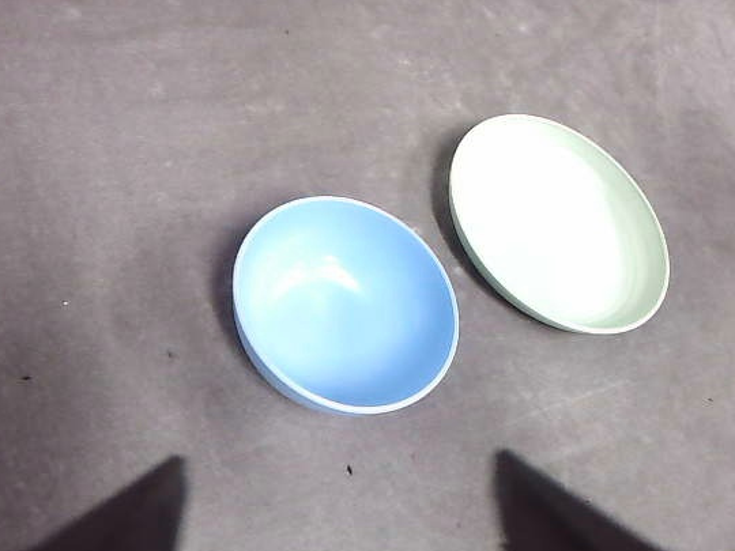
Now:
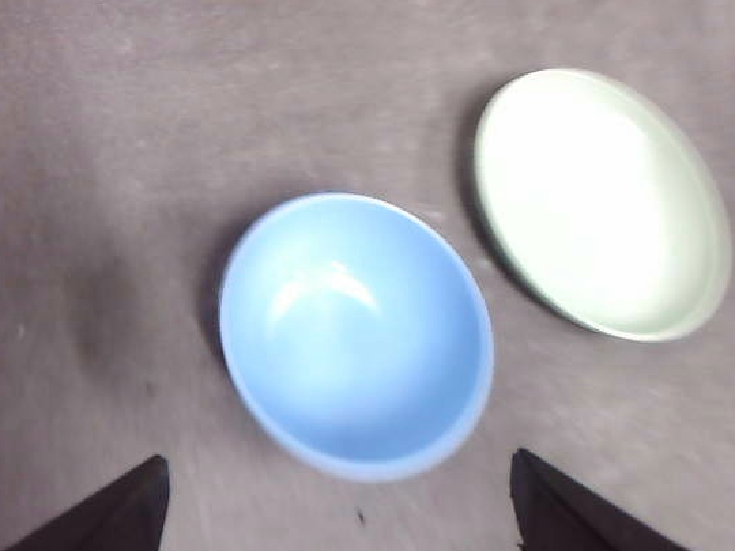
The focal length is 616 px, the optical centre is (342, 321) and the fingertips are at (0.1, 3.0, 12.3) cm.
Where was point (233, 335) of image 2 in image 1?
[244, 301]
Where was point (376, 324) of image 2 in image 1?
[362, 309]
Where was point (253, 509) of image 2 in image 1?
[257, 458]
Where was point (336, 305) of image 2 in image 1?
[329, 292]
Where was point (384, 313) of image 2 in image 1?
[369, 300]
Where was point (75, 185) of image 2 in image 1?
[113, 193]
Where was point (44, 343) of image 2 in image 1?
[84, 314]
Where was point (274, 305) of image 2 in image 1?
[277, 287]
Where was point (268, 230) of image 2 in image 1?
[273, 222]
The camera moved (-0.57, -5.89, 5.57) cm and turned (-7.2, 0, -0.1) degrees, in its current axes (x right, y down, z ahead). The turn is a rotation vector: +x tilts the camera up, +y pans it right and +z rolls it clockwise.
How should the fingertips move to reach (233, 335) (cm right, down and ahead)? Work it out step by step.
Same point in image 1: (244, 301)
Lens distortion: small
Without the rotation = (244, 301) rotated by (7.2, 0, 0.1) degrees = (243, 223)
Disparity in y = 223 - 335 = -112 px
Pixels from centre = 223 - 321 = -98 px
Depth = (focal length · move down - pixels from centre · move ahead) / disparity = (616 · (-5.89) - (-98) · 5.57) / (-112) = (-3628.24 - (-545.86)) / (-112) = -3082.38 / (-112) = 27.5 cm
Right of the camera = (x - centre x) · depth / focal length = (233 - 342) · 27.5 / 616 = -4.9 cm
Down from the camera = (y - centre y) · depth / focal length = (335 - 321) · 27.5 / 616 = 0.6 cm
From the fingertips = (right, down, depth) - fingertips = (-4.9, 0.6, 27.5) - (0.1, 3.0, 12.3) = (-5.0, -2.4, 15.2) cm
Between the fingers? no
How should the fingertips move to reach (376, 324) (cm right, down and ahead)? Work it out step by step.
Same point in image 1: (362, 309)
Lens distortion: small
Without the rotation = (362, 309) rotated by (7.2, 0, 0.1) degrees = (362, 231)
Disparity in y = 231 - 324 = -93 px
Pixels from centre = 231 - 321 = -90 px
Depth = (focal length · move down - pixels from centre · move ahead) / disparity = (616 · (-5.89) - (-90) · 5.57) / (-93) = (-3628.24 - (-501.3)) / (-93) = -3126.94 / (-93) = 33.6 cm
Right of the camera = (x - centre x) · depth / focal length = (376 - 342) · 33.6 / 616 = 1.9 cm
Down from the camera = (y - centre y) · depth / focal length = (324 - 321) · 33.6 / 616 = 0.2 cm
From the fingertips = (right, down, depth) - fingertips = (1.9, 0.2, 33.6) - (0.1, 3.0, 12.3) = (1.8, -2.8, 21.3) cm
Between the fingers? no
